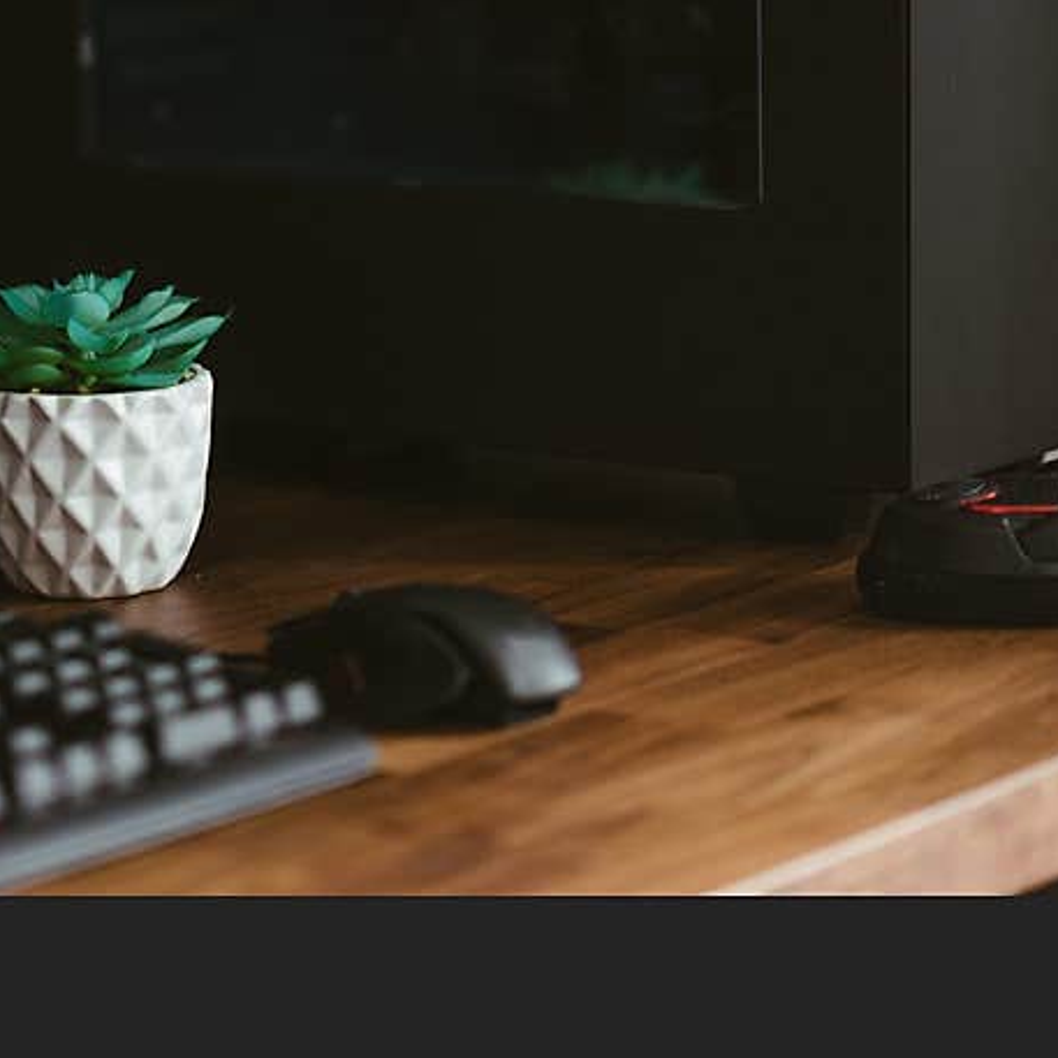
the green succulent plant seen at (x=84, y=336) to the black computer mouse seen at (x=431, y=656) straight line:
0.22 meters
